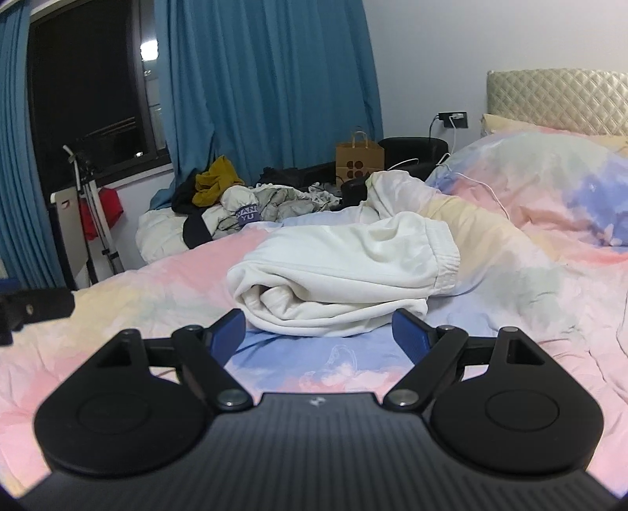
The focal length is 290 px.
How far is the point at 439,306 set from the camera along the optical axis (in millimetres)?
446

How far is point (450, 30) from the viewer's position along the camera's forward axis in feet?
3.724

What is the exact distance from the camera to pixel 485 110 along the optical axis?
117.9cm

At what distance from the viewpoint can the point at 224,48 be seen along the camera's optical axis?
1.354 m

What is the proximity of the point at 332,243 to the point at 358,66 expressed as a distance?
1.833 meters

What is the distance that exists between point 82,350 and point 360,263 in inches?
20.79

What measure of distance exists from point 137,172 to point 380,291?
66.33 inches

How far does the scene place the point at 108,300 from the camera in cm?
52.3

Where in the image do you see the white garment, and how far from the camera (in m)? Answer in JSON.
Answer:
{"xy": [346, 272], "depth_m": 0.412}

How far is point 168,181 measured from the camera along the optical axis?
5.004 ft

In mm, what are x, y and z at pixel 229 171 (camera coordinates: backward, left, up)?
(-1370, 449, 371)

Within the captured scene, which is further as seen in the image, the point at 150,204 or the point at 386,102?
the point at 386,102

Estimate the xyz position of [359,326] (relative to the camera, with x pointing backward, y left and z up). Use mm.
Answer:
(-411, -57, -114)

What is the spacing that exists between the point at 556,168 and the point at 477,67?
98.4cm

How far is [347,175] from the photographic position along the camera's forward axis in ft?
5.586

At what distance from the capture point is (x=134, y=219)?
147.4cm

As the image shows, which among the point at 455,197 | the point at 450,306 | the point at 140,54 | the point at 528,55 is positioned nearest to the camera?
the point at 450,306

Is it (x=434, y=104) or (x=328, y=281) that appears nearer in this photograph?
(x=328, y=281)
